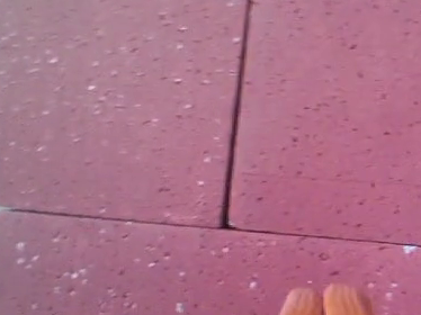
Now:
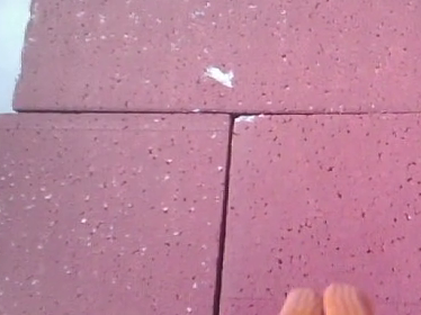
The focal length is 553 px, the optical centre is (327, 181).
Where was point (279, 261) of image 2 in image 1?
[294, 139]
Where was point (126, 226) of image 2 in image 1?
[136, 96]
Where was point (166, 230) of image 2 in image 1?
[178, 102]
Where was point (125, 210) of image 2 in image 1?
[135, 79]
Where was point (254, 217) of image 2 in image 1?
[271, 93]
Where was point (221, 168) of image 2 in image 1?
[237, 39]
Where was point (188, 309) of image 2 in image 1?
[200, 183]
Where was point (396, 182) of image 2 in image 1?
out of view
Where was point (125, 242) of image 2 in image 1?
[135, 112]
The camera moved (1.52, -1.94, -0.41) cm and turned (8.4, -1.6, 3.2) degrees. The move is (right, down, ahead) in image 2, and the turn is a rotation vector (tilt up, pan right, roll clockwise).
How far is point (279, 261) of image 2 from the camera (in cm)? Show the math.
Match in image 1: (294, 139)
Lens distortion: small
With the camera's turn undone = (294, 139) rotated by (-8.4, 1.6, -3.2) degrees = (309, 222)
Shift in y = 222 - 261 = -39 px
Pixels from centre = 222 - 181 = 41 px
Depth = (focal length * move down - pixels from centre * move ahead) / shift = (553 * (-1.94) - 41 * (-0.41)) / (-39) = (-1072.82 - (-16.81)) / (-39) = -1056.01 / (-39) = 27.1 cm
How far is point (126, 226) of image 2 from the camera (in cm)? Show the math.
Match in image 1: (136, 96)
Lens distortion: small
With the camera's turn undone = (136, 96) rotated by (-8.4, 1.6, -3.2) degrees = (153, 188)
Shift in y = 188 - 226 = -38 px
Pixels from centre = 188 - 181 = 7 px
Depth = (focal length * move down - pixels from centre * move ahead) / shift = (553 * (-1.94) - 7 * (-0.41)) / (-38) = (-1072.82 - (-2.87)) / (-38) = -1069.95 / (-38) = 28.2 cm
